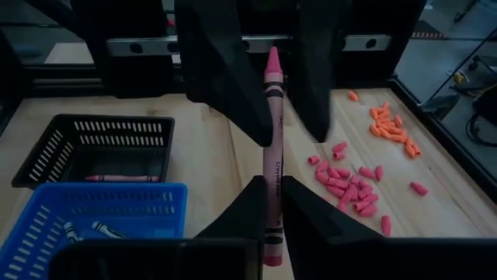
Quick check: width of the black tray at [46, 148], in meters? 0.081m.
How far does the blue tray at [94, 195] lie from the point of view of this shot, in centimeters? 27.6cm.
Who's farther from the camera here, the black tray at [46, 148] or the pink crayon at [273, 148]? The black tray.
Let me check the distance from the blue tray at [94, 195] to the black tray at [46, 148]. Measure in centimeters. 9.9cm.
